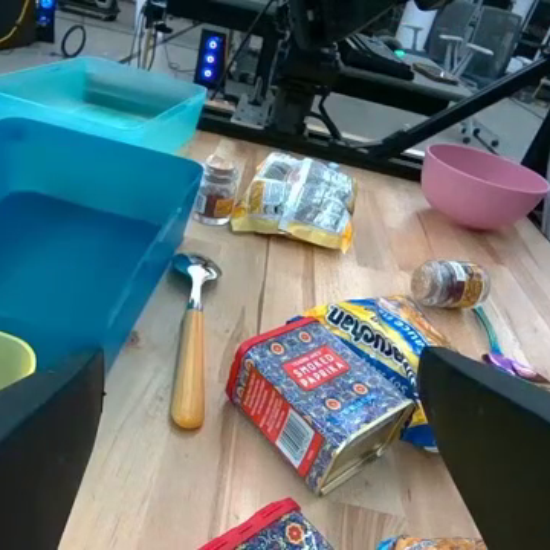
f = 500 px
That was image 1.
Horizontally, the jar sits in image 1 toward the right.
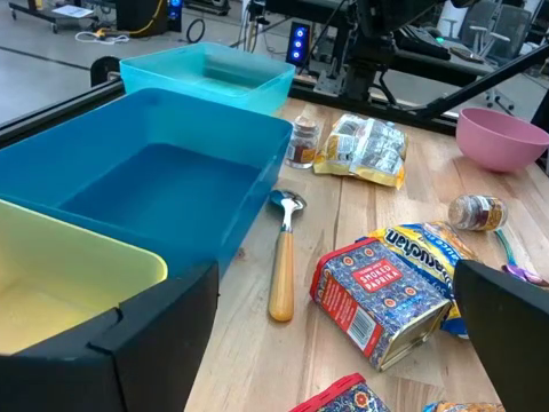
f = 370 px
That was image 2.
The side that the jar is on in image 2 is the right.
